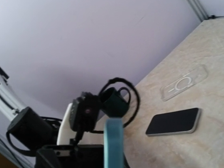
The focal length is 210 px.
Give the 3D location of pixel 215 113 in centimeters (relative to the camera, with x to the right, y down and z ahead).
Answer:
(22.6, 6.5, 42.0)

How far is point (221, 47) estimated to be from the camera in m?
0.594

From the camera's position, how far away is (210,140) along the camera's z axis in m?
0.378

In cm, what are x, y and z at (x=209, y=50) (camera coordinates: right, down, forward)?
(31.7, -10.8, 62.9)

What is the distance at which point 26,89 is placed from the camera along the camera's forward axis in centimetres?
76.3

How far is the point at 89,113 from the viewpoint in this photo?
278 millimetres

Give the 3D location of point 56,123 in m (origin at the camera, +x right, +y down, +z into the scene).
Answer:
(-0.120, 0.085, 0.431)

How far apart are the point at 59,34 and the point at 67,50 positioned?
69mm

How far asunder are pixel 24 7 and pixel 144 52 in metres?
0.510

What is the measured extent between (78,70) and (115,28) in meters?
0.224

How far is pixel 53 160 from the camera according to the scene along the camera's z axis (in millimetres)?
232

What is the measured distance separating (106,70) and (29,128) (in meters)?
0.542

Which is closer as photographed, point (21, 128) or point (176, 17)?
point (21, 128)

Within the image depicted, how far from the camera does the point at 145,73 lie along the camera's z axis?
882 mm

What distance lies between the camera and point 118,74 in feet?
2.789

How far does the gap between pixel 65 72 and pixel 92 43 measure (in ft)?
0.504

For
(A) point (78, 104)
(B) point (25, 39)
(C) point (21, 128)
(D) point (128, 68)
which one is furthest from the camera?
(D) point (128, 68)

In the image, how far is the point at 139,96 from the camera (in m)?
0.730

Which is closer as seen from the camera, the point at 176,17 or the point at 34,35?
the point at 34,35

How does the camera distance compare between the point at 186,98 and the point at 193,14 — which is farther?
the point at 193,14

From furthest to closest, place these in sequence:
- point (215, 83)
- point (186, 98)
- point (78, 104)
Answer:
point (186, 98) > point (215, 83) > point (78, 104)

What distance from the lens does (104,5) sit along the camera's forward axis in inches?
30.59

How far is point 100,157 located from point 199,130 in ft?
0.800
